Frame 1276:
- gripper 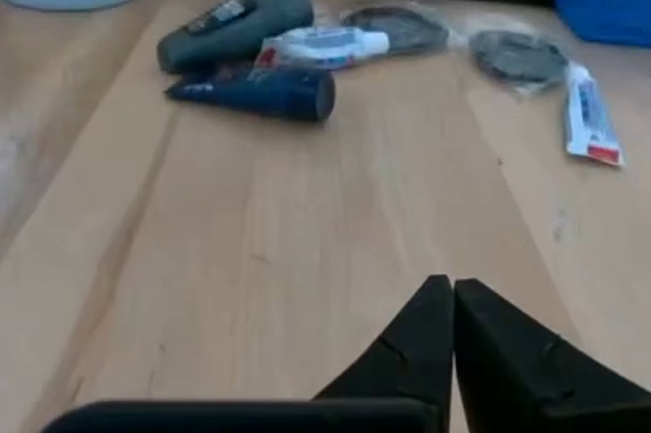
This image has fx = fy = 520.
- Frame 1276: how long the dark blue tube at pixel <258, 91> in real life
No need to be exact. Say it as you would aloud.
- ten centimetres
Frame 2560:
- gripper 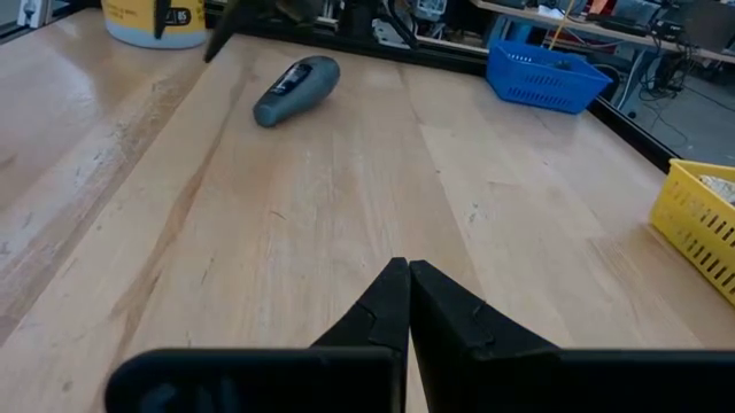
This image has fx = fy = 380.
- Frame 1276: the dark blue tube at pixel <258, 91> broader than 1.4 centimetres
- yes
